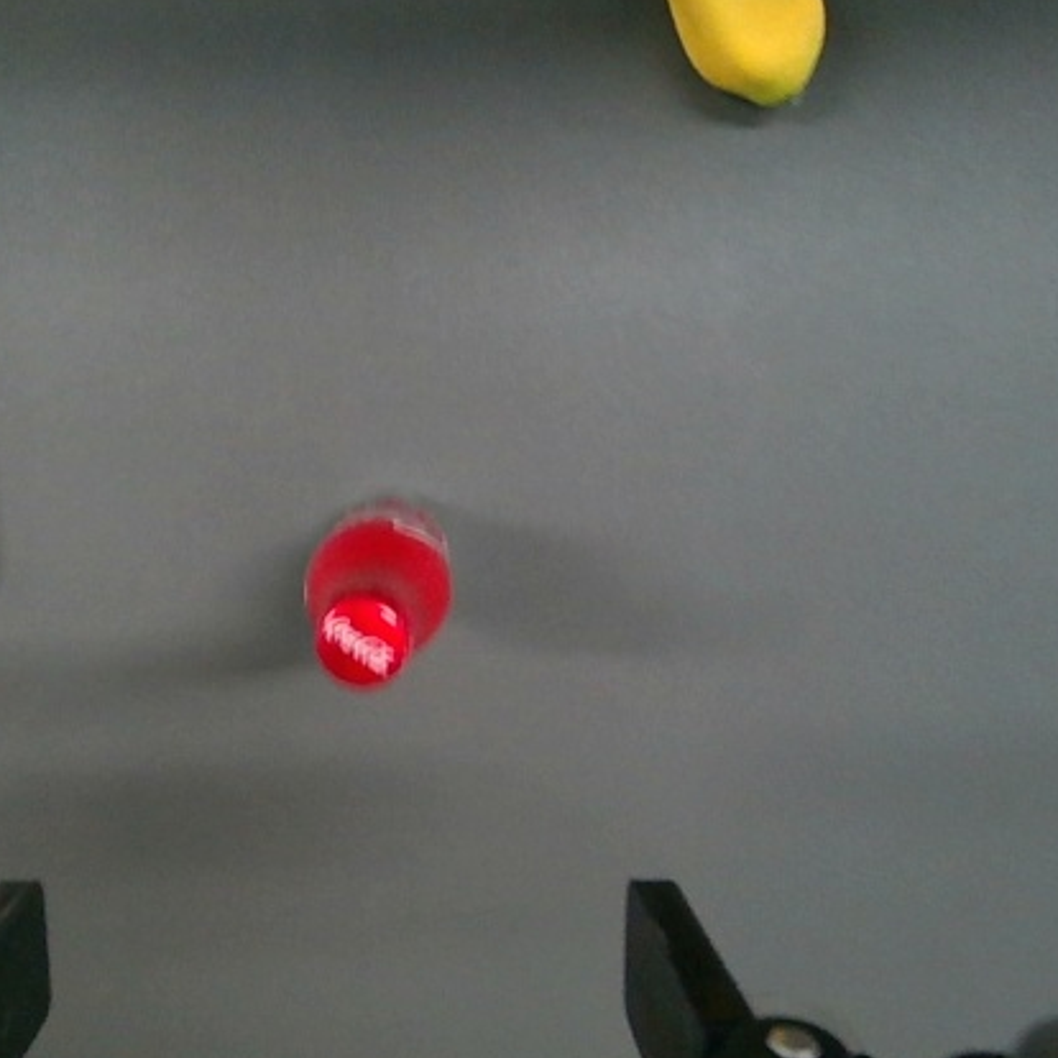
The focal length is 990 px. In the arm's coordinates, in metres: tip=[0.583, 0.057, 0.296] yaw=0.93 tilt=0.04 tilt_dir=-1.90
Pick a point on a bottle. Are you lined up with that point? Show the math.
Bottle: at (379, 573)
Going straight down, the gripper lands at: (371, 679)
Offset right in the image ≈ 0.001 m
Offset up in the image ≈ 0.027 m
Image right, in the arm's axes = (cos(yaw), sin(yaw)) = (cos(0.93), sin(0.93)) = (0.598, 0.802)
Image up, in the arm's axes = (-sin(yaw), cos(yaw)) = (-0.802, 0.598)
Move = offset right × image right + offset up × image up = 0.001 × (0.598, 0.802) + 0.027 × (-0.802, 0.598) = (-0.021, 0.017) m
New position = tip + move = (0.583, 0.057) + (-0.021, 0.017) = (0.562, 0.074) m
Distance to move = √((-0.021)² + 0.017²) = 0.027 m
Lined up (within 0.02 m)? 0.027 ≥ 0.02, so no
